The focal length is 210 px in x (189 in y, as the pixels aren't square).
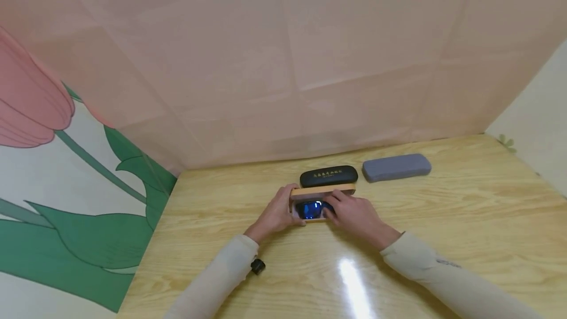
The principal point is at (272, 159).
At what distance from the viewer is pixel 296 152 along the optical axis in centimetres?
67.6

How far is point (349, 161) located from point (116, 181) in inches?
24.91

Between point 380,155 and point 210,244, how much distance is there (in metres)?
0.567

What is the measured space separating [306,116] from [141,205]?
0.526 metres

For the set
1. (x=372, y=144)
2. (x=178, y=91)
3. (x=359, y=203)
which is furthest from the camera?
(x=372, y=144)

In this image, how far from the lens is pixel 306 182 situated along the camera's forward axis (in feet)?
1.955

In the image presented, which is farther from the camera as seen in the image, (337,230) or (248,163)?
(248,163)

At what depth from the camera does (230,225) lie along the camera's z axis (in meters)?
0.581

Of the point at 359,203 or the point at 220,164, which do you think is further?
the point at 220,164

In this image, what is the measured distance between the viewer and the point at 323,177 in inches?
23.07

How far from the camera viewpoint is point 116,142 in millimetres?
549

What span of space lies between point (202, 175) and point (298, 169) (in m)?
0.342

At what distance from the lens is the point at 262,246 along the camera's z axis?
0.525m

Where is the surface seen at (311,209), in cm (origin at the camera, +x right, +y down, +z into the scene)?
(10.5, 15.2, 57.2)

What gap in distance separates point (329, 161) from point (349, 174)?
0.345ft

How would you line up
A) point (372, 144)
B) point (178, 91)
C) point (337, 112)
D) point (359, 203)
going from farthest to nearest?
point (372, 144), point (337, 112), point (178, 91), point (359, 203)

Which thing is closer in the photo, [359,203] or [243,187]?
[359,203]

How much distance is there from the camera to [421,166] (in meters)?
0.547

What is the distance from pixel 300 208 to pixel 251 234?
0.552 ft

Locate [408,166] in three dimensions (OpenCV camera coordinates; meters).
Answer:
(0.355, 0.023, 0.547)

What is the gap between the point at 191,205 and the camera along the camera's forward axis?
65.9cm

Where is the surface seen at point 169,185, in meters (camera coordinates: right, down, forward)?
(-0.354, 0.104, 0.725)

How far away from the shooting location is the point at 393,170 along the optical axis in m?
0.550
